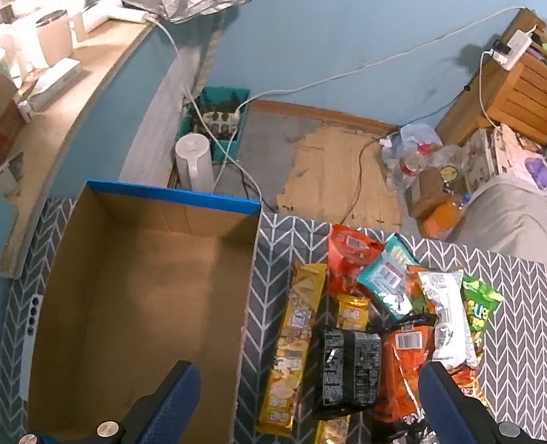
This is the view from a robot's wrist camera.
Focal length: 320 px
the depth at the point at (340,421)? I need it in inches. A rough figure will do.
approx. 12 inches

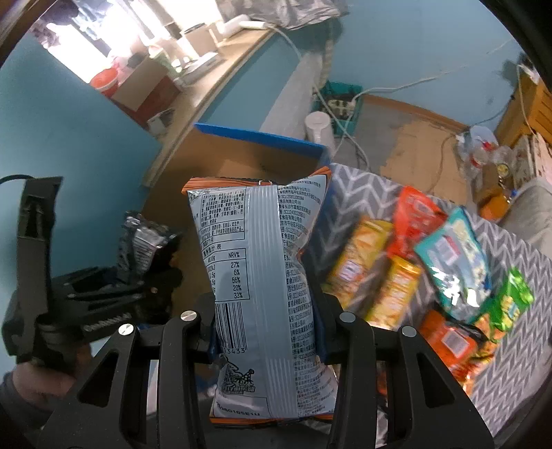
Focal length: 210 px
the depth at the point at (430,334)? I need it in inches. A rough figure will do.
approx. 7 inches

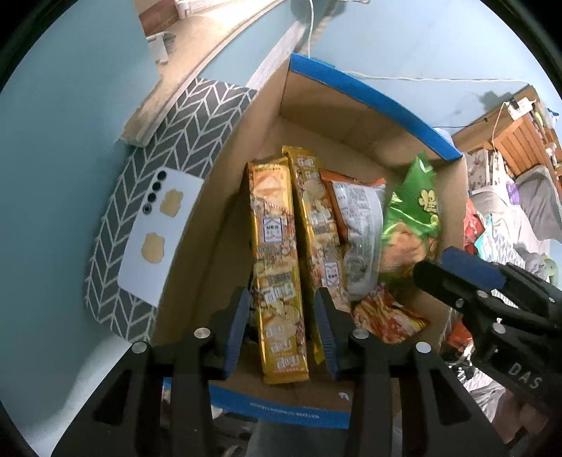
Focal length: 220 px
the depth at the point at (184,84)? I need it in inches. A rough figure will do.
approx. 9 inches

